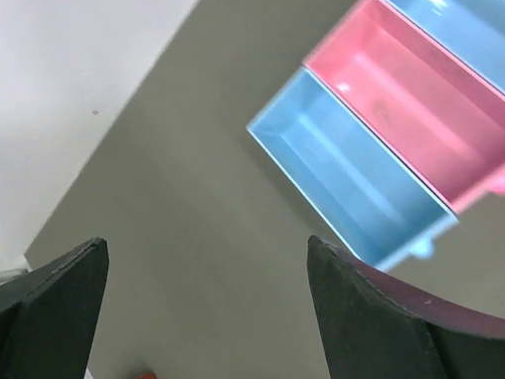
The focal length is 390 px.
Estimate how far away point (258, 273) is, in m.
0.427
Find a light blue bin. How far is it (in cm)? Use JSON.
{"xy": [382, 211], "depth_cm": 36.2}
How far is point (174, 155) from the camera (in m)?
0.488
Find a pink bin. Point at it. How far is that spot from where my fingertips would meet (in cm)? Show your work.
Where the fingertips would meet: pixel (205, 246), depth ≈ 14.9 cm
Pink bin: pixel (448, 123), depth ≈ 33.7 cm
Ahead = object depth - fingertip depth = 33.7 - 14.9 = 18.8 cm
Right of the fingertips ≈ 21.4 cm
Down from the fingertips ≈ -8.3 cm
Straight-line distance = √(ahead² + right² + down²) = √(18.8² + 21.4² + (-8.3)²) = 29.7 cm
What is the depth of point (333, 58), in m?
0.352
